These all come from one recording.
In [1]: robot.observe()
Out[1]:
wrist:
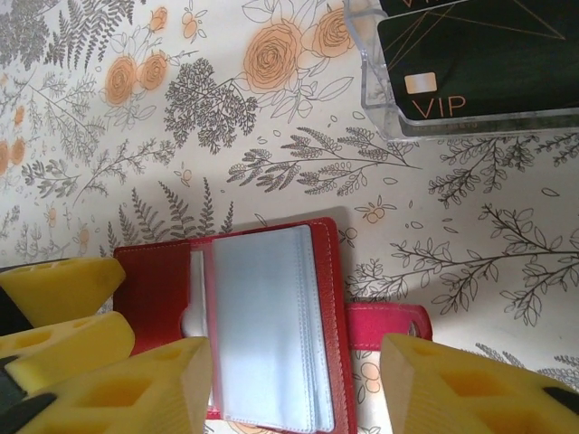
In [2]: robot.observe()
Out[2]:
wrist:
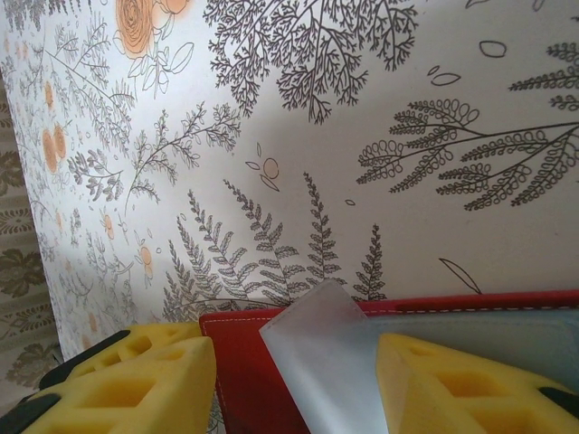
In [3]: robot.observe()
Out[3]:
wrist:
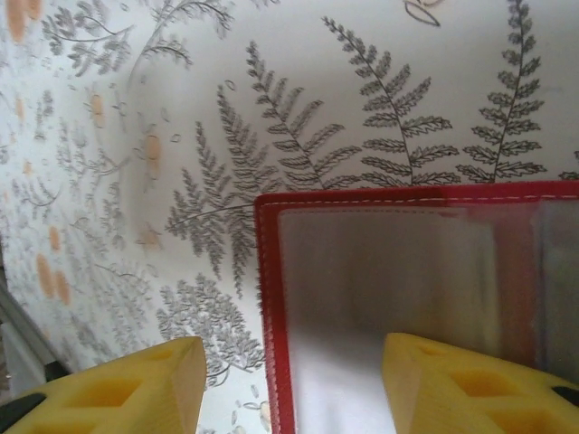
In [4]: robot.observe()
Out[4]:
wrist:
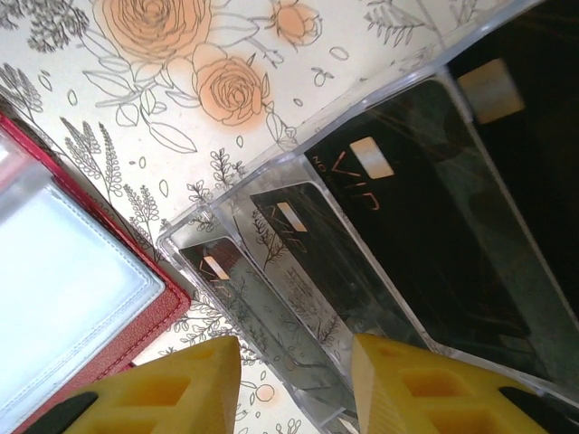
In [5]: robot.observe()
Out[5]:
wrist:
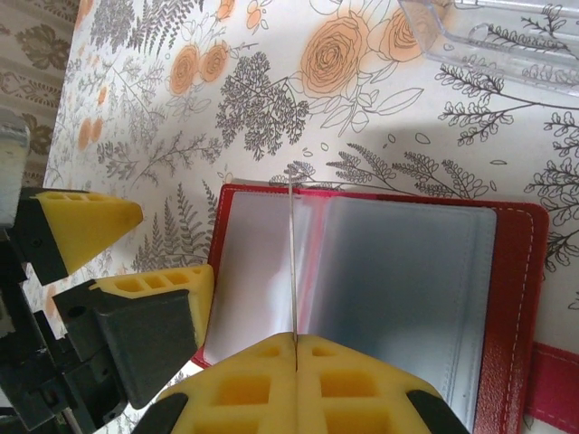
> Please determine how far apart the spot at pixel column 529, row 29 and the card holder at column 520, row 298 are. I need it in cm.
8.9 cm
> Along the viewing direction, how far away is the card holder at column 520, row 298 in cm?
10.5 cm
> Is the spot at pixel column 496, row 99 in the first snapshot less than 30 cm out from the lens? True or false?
true
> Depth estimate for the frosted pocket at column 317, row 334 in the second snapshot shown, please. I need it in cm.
11.4 cm
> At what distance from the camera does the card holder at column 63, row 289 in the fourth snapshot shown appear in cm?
14.3 cm
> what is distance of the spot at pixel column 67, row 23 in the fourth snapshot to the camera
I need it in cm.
13.0 cm
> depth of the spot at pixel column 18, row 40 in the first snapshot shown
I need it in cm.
38.4 cm
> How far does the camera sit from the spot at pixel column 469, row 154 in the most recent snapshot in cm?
12.4 cm
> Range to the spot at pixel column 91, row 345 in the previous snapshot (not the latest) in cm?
14.7 cm
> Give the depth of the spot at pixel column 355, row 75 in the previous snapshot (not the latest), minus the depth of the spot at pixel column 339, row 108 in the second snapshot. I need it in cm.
5.5 cm
